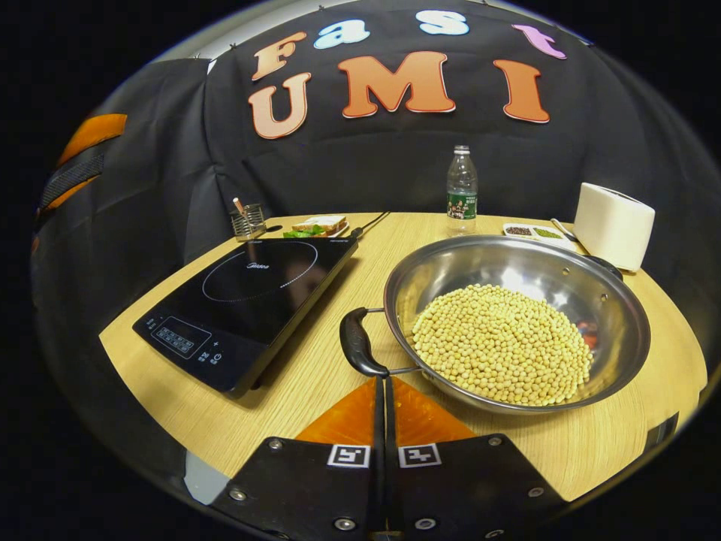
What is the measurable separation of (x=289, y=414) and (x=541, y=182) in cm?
74.5

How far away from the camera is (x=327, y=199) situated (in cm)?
74.2

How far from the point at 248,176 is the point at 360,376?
0.903m

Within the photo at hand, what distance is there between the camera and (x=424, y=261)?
24.9cm

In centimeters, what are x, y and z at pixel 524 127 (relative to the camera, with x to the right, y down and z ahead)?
(40.7, -42.8, 40.4)

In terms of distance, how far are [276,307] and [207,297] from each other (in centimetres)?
10.7

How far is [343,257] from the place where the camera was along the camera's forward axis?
29.3cm

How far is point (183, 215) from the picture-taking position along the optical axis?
722mm

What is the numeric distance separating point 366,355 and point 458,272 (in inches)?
6.77

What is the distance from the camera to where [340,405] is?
0.335 ft

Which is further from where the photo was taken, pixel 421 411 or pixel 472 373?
pixel 472 373

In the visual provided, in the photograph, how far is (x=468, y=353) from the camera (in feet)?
0.588

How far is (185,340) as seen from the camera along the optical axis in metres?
0.177

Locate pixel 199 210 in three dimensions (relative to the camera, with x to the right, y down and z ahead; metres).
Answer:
(-0.645, -0.269, 0.774)

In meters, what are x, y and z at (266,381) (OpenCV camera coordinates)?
(-0.087, 0.112, 0.186)

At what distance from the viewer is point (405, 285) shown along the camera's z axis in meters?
0.224

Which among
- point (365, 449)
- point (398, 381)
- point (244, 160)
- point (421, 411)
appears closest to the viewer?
point (365, 449)

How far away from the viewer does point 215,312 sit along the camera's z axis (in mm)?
214

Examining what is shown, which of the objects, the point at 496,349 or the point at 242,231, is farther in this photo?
the point at 242,231

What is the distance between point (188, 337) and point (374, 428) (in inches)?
7.86

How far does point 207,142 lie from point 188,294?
855mm

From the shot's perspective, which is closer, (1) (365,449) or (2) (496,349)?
(1) (365,449)

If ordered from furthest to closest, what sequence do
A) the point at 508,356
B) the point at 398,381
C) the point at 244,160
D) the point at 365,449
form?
the point at 244,160 → the point at 508,356 → the point at 398,381 → the point at 365,449
